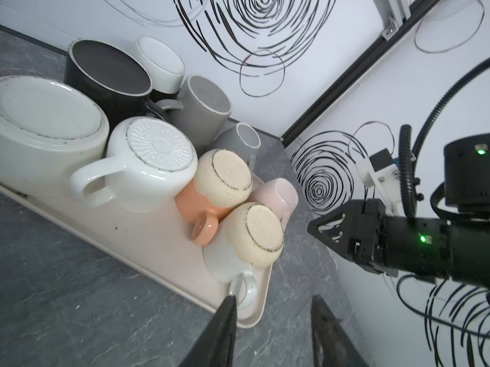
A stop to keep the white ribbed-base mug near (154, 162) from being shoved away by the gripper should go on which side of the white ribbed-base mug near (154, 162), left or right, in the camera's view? left
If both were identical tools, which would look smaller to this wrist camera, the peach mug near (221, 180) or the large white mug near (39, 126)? the peach mug
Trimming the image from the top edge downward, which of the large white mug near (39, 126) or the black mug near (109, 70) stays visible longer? the large white mug
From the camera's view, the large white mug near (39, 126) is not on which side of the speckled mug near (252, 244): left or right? right
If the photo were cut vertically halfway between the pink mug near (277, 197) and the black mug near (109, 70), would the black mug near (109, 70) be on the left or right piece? left
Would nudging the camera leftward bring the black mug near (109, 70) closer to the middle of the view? yes
